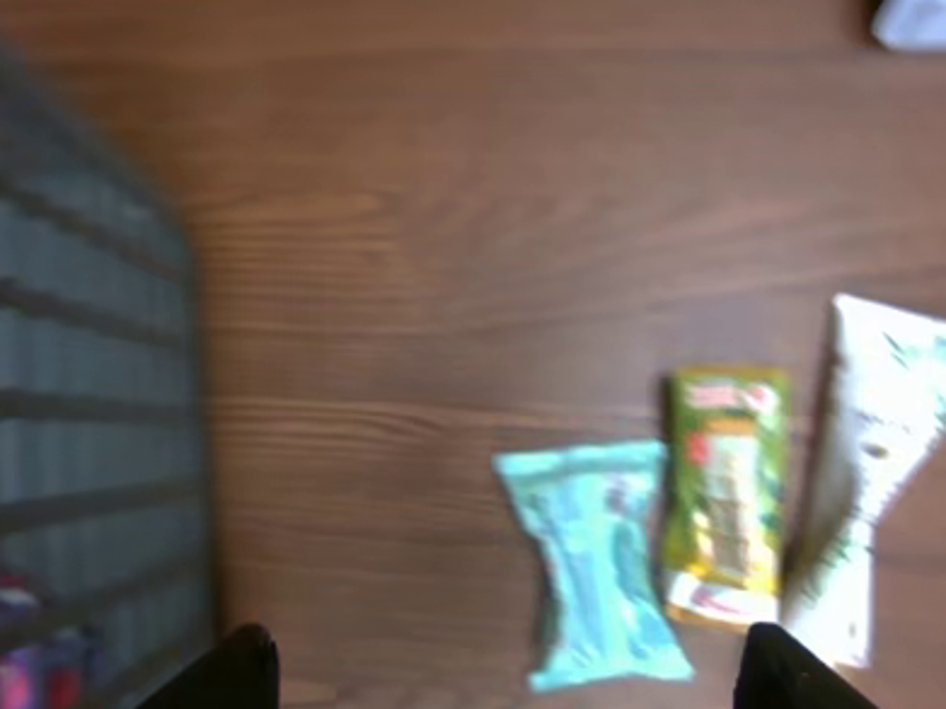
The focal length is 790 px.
<question>Give the depth of the green packet at (724,398) relative to the camera.</question>
<answer>39.4 cm</answer>
<question>What's the length of the vector from the green packet at (724,398) to the teal packet at (584,487)?</question>
<answer>8.7 cm</answer>
<question>Would you mind estimating how wide the green packet at (724,398) is?</question>
<answer>5.3 cm</answer>
<question>From the image, estimate how long the green packet at (724,398) really is.</question>
<answer>12.7 cm</answer>
<question>What is the distance between the camera and the teal packet at (584,487)?</question>
<answer>41.9 cm</answer>
